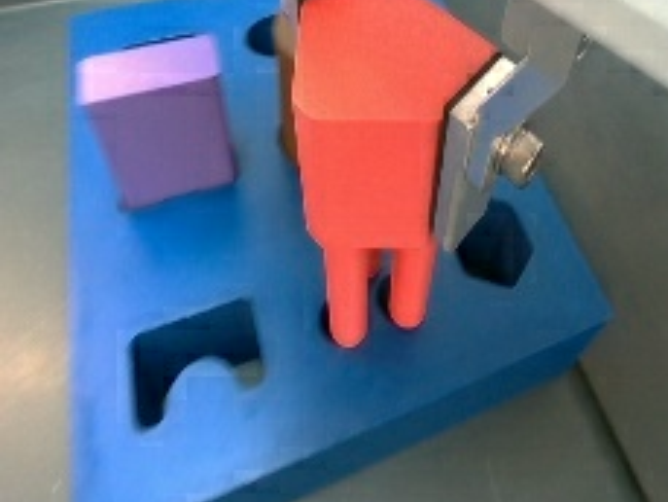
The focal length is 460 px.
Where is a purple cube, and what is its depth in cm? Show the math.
Pixel: (156, 112)
Opposite edges: (99, 135), (222, 109)
Span in the image = sqrt((222 - 99)^2 + (135 - 109)^2) = 126 px
Physical span ≈ 4.9 cm
Depth = focal length * physical span / span in the image = 460 * 4.9 / 126 = 17.9 cm
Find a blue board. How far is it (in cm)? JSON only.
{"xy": [176, 448], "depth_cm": 16.9}
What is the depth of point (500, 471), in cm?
22.4
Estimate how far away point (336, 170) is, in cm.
11.9
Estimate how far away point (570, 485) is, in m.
0.224
